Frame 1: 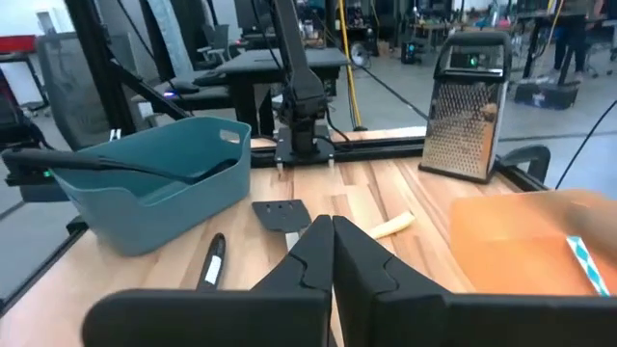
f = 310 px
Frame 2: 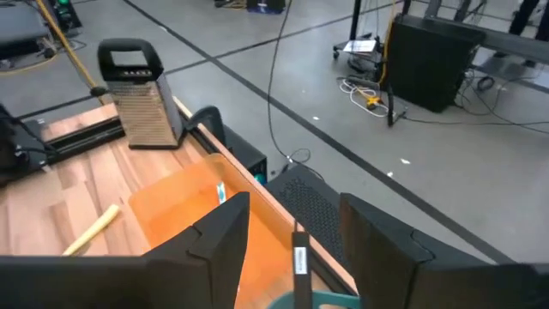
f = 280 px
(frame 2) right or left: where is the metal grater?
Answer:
left
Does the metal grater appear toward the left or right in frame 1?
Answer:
right
